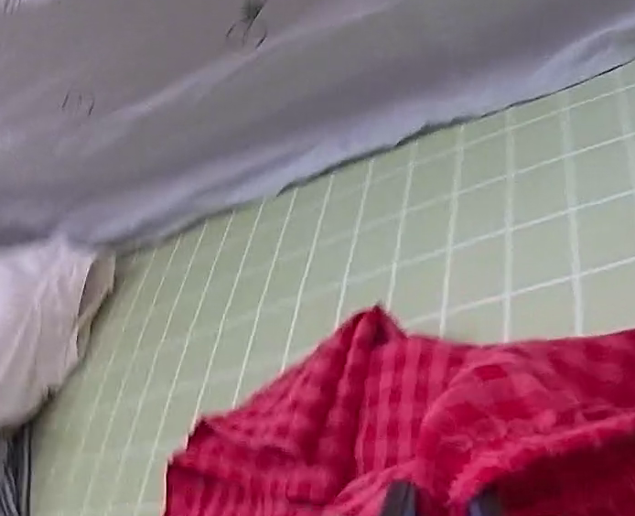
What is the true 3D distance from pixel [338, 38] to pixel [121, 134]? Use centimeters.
About 23.9 cm
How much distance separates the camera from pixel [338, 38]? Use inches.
About 18.4 in
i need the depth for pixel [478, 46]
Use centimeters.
About 44.4 cm
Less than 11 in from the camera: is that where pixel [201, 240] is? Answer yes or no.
No
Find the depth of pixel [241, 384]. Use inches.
About 17.5 in
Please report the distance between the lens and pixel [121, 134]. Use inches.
About 23.7 in
